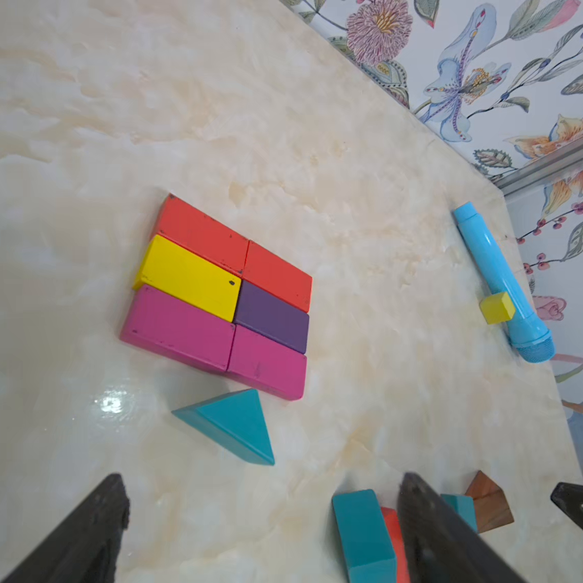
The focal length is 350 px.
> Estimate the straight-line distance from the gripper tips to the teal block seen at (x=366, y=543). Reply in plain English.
About 160 millimeters straight-line.
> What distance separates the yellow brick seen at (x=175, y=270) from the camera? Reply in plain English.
Maybe 199 millimeters.
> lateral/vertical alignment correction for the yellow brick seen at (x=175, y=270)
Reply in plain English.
Shift it 51 millimeters left and 12 millimeters up.
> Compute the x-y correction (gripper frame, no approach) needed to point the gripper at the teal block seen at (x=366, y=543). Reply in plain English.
It's 63 millimeters right and 133 millimeters down.
